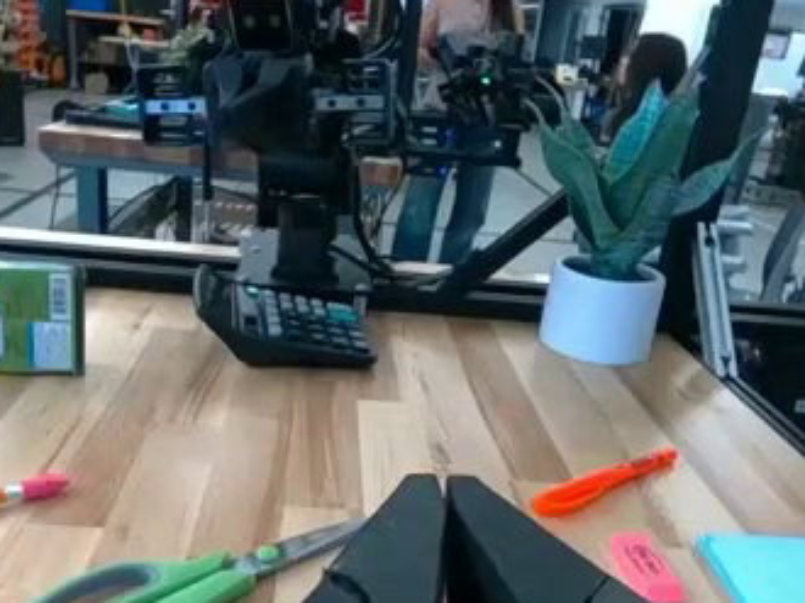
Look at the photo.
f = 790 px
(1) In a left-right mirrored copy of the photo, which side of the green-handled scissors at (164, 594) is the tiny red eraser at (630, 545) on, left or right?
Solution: left
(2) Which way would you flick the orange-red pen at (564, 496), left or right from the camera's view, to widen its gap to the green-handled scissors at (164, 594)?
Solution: right
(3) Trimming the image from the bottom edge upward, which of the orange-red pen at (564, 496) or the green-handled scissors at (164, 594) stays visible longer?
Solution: the orange-red pen
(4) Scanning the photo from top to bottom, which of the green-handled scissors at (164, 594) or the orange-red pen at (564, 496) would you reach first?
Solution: the orange-red pen
